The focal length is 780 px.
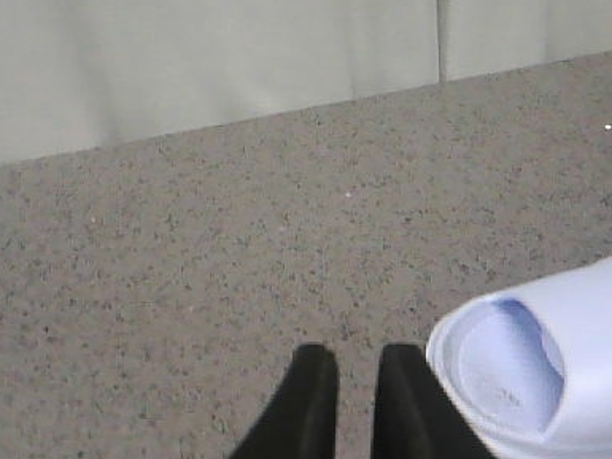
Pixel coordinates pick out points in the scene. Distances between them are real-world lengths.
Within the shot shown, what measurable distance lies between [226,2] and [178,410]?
0.280 m

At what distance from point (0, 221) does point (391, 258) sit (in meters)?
0.239

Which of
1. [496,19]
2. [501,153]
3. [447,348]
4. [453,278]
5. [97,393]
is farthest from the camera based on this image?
[496,19]

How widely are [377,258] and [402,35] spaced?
20.4 cm

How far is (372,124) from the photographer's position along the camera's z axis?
55.6cm

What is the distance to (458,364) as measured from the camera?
1.054ft

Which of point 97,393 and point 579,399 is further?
point 97,393

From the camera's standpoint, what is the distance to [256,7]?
526 mm

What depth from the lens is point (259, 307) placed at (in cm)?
41.5

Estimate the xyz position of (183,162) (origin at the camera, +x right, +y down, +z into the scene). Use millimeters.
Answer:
(-82, -45, 531)

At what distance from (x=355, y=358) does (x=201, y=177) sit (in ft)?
0.620

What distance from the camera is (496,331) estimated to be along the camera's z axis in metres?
0.342

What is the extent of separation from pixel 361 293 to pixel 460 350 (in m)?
0.099

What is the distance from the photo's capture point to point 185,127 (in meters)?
0.570

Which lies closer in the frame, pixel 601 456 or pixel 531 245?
pixel 601 456

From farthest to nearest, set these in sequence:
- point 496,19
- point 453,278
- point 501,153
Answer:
1. point 496,19
2. point 501,153
3. point 453,278

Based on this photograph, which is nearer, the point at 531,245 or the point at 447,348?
the point at 447,348

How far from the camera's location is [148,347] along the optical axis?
1.308ft

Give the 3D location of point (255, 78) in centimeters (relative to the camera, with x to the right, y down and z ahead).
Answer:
(-3.6, -10.8, 55.8)

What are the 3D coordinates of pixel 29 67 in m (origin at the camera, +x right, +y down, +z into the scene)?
(-0.175, -0.104, 0.509)

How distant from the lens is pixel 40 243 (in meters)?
0.470

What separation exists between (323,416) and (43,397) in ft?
1.038

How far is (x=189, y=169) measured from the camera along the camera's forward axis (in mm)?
526
